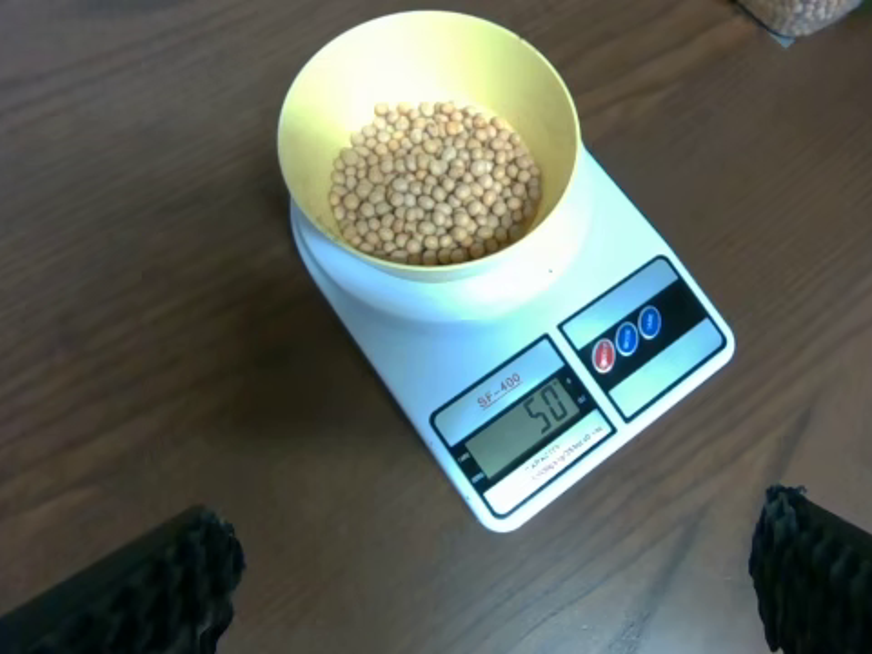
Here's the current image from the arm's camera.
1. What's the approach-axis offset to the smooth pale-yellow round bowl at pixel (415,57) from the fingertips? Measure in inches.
Looks like 8.7 inches.
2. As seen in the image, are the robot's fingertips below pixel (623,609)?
No.
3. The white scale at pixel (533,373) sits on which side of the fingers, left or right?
It's right for the white scale at pixel (533,373).
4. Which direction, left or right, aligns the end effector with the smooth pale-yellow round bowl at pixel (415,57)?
Left, judging by the image.
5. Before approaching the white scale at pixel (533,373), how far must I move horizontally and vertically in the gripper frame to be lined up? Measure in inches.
Move the gripper 0.7 inches to the right and 2.6 inches down.
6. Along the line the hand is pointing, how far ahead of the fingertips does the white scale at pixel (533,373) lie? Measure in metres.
About 0.163 metres.
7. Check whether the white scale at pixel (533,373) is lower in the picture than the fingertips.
No.
